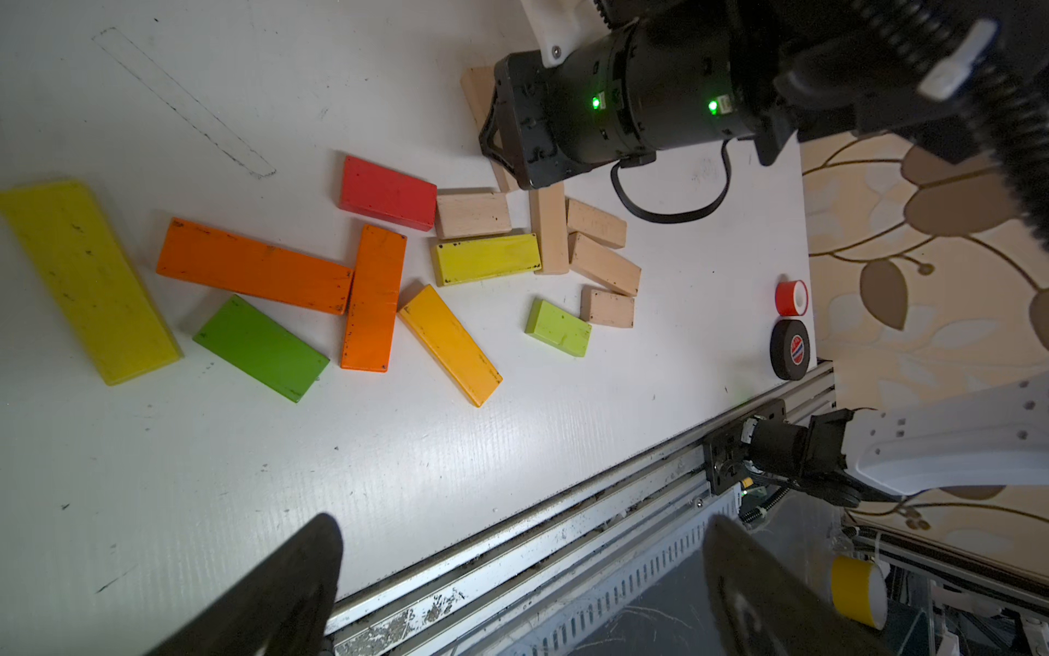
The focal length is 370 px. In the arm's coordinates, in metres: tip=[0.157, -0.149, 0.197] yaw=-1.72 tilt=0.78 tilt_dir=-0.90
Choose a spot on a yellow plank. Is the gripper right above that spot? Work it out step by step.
Yellow plank: pixel (424, 315)
Spot straight below the gripper: (371, 423)
Offset right in the image ≈ 0.029 m
Offset up in the image ≈ 0.068 m
Image right, in the arm's axes = (cos(yaw), sin(yaw)) = (cos(-1.72), sin(-1.72)) = (-0.149, -0.989)
Image up, in the arm's axes = (-sin(yaw), cos(yaw)) = (0.989, -0.149)
Move = offset right × image right + offset up × image up = 0.029 × (-0.149, -0.989) + 0.068 × (0.989, -0.149) = (0.063, -0.039) m
Goal = tip + move = (0.157, -0.149) + (0.063, -0.039) = (0.220, -0.188) m
Distance to move = √(0.063² + (-0.039)²) = 0.074 m
Lined up (within 0.02 m)? 0.074 ≥ 0.02, so no
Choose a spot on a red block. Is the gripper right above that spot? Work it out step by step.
Red block: pixel (384, 194)
Spot straight below the gripper: (371, 423)
Offset right in the image ≈ 0.001 m
Offset up in the image ≈ 0.142 m
Image right, in the arm's axes = (cos(yaw), sin(yaw)) = (cos(-1.72), sin(-1.72)) = (-0.149, -0.989)
Image up, in the arm's axes = (-sin(yaw), cos(yaw)) = (0.989, -0.149)
Move = offset right × image right + offset up × image up = 0.001 × (-0.149, -0.989) + 0.142 × (0.989, -0.149) = (0.140, -0.022) m
Goal = tip + move = (0.157, -0.149) + (0.140, -0.022) = (0.297, -0.171) m
Distance to move = √(0.140² + (-0.022)²) = 0.142 m
Lined up (within 0.02 m)? 0.142 ≥ 0.02, so no
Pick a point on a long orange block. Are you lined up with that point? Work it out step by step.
Long orange block: pixel (205, 256)
Spot straight below the gripper: (371, 423)
Offset right in the image ≈ -0.088 m
Offset up in the image ≈ 0.093 m
Image right, in the arm's axes = (cos(yaw), sin(yaw)) = (cos(-1.72), sin(-1.72)) = (-0.149, -0.989)
Image up, in the arm's axes = (-sin(yaw), cos(yaw)) = (0.989, -0.149)
Move = offset right × image right + offset up × image up = -0.088 × (-0.149, -0.989) + 0.093 × (0.989, -0.149) = (0.105, 0.073) m
Goal = tip + move = (0.157, -0.149) + (0.105, 0.073) = (0.262, -0.076) m
Distance to move = √(0.105² + 0.073²) = 0.128 m
Lined up (within 0.02 m)? 0.128 ≥ 0.02, so no
